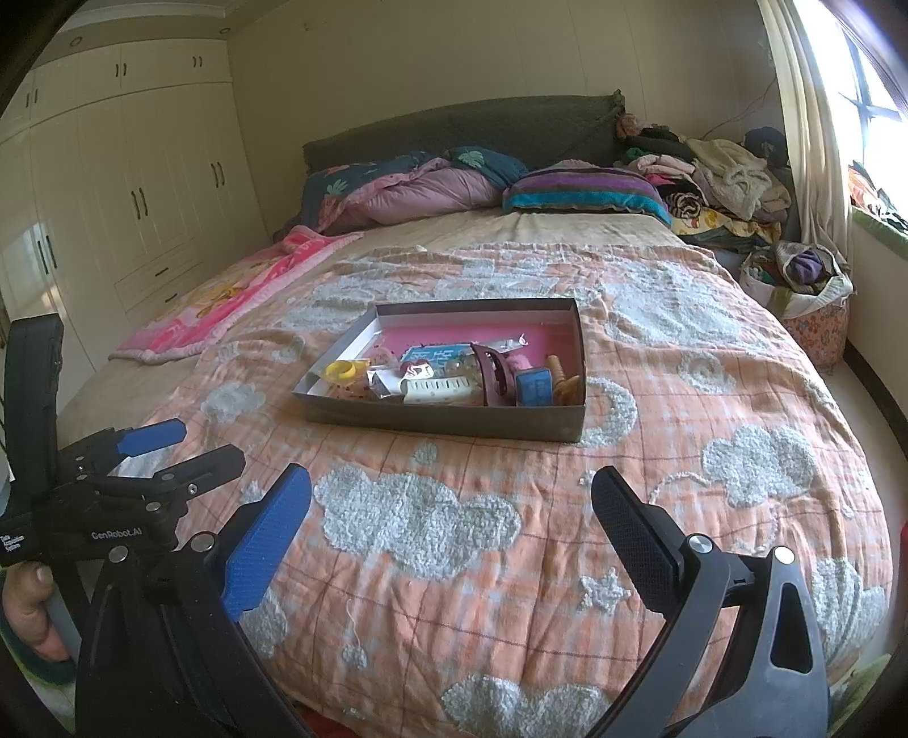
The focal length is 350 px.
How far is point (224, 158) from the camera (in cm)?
200.2
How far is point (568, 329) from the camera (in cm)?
44.3
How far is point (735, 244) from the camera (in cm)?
114.8
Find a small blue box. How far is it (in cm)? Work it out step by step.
Location: (534, 382)
Edge pixels: (515, 388), (551, 386)
Apparent size = sqrt((551 - 515)^2 + (388 - 386)^2) = 36 px
True size: about 3.3 cm
Depth = focal length * true size / apparent size = 350 * 3.3 / 36 = 32.1 cm
